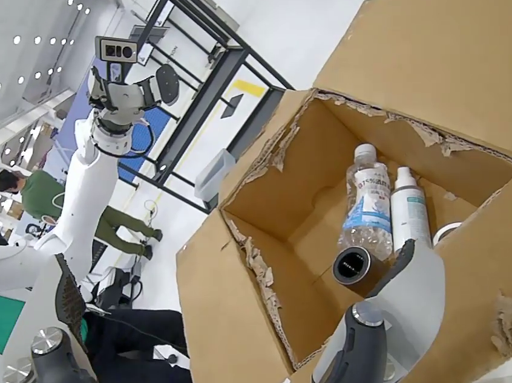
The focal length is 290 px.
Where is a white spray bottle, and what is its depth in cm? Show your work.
Location: (409, 208)
Opposite edges: (391, 210), (426, 207)
Apparent size = √((426 - 391)² + (210 - 207)²) = 35 px
Physical size ≈ 4.0 cm
Distance from the camera = focal length · physical size / apparent size = 290 · 4.0 / 35 = 33.1 cm
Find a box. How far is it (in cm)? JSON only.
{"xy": [460, 84], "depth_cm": 21.6}
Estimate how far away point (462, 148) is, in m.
0.217
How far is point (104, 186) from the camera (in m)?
0.620
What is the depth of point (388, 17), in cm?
30.6
